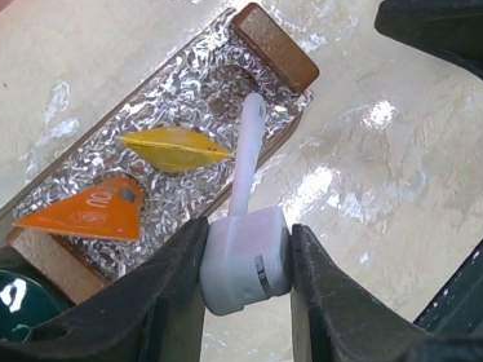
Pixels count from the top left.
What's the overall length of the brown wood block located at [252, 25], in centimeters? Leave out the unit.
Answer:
5.9
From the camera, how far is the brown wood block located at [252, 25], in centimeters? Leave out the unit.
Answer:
29.2
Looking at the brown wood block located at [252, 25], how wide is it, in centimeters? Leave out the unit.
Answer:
2.0
